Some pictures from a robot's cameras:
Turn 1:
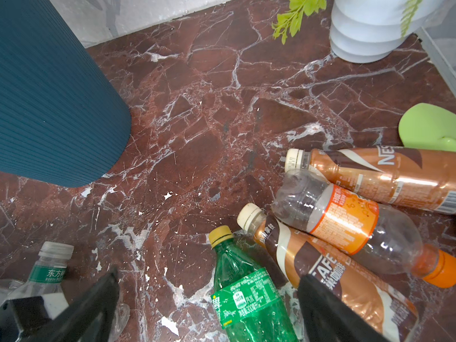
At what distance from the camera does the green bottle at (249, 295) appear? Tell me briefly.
The green bottle at (249, 295) sits about 20.4 cm away.
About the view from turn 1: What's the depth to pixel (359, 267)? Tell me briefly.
Somewhere near 19.4 cm.
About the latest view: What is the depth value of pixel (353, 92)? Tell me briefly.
Roughly 31.0 cm from the viewpoint.
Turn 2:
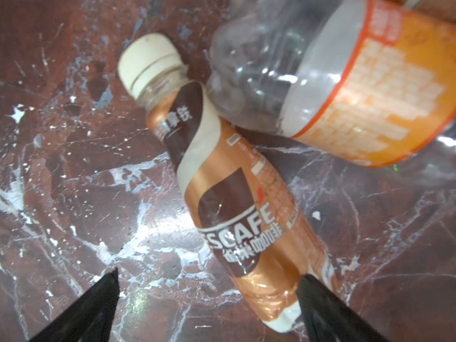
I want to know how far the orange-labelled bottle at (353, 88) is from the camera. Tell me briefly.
It's about 7.2 cm away.
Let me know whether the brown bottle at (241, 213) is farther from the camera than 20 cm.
nope
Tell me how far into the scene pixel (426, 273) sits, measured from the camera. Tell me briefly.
16.5 cm or so.
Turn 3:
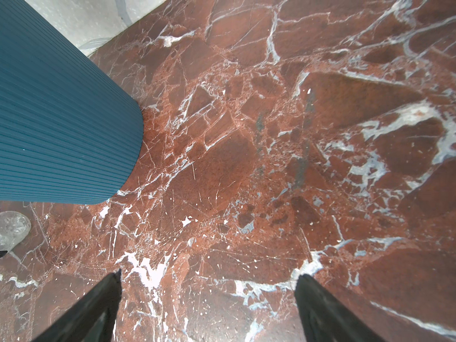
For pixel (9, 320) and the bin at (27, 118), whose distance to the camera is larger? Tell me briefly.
Pixel (9, 320), by depth.
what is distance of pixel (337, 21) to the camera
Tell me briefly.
22.6 cm or so.
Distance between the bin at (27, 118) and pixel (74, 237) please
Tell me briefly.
Approximately 22.1 cm.
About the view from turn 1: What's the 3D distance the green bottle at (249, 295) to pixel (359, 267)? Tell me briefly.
I'd say 10.7 cm.
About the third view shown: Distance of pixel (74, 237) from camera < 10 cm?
nope
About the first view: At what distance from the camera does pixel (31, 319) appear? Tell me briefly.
Approximately 17.1 cm.
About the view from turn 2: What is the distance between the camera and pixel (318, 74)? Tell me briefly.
I'd estimate 7.4 cm.
